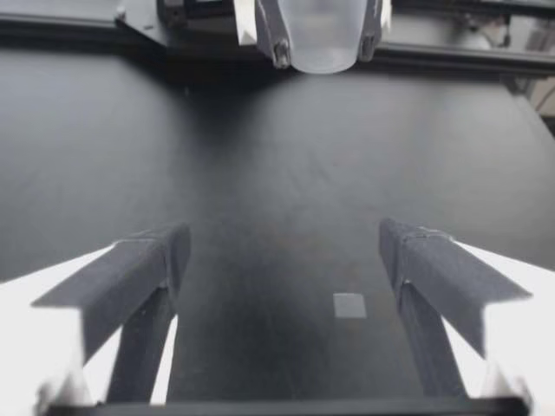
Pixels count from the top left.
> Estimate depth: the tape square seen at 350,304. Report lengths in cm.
33.2 cm
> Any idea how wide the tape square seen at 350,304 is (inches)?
0.7 in
